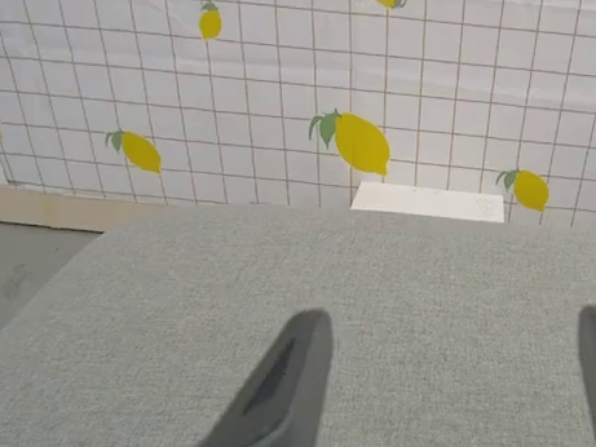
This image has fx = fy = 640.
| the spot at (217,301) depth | 35 cm |
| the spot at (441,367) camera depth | 29 cm |
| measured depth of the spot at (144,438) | 27 cm |
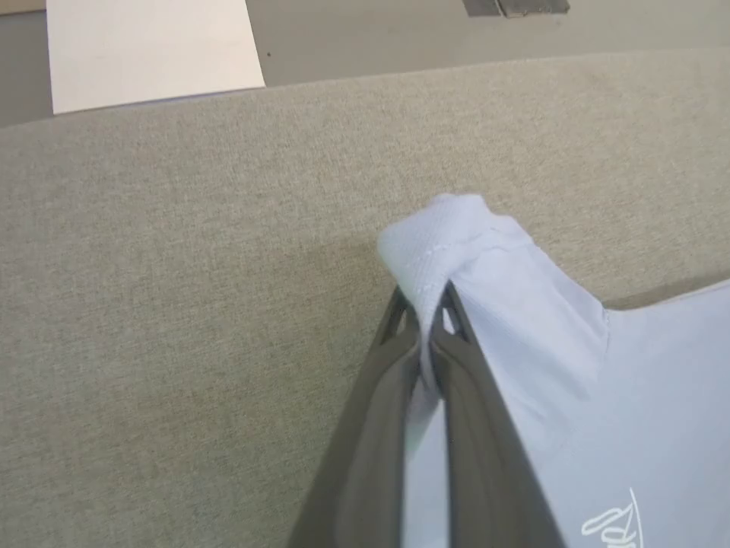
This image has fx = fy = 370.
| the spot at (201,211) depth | 17 cm |
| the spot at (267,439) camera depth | 16 cm |
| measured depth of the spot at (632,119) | 21 cm |
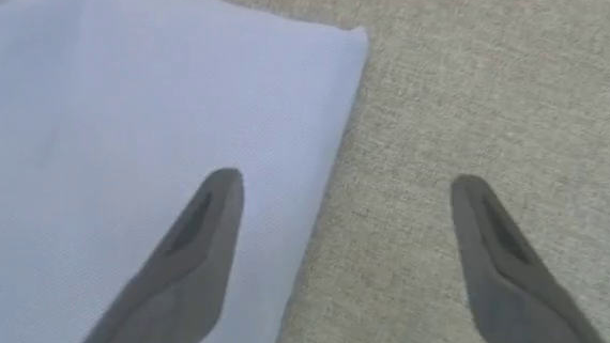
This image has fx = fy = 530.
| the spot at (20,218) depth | 18 cm |
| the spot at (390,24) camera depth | 17 cm |
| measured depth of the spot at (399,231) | 17 cm |
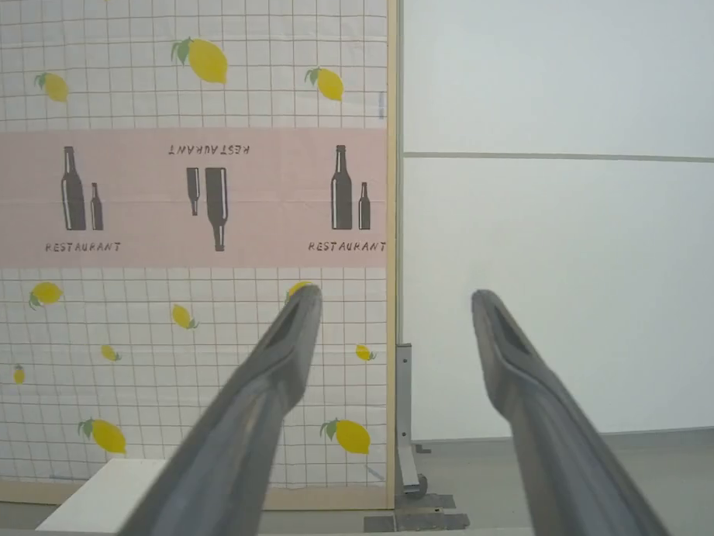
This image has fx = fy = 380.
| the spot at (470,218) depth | 96 cm |
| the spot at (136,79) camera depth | 79 cm |
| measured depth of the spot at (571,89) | 90 cm |
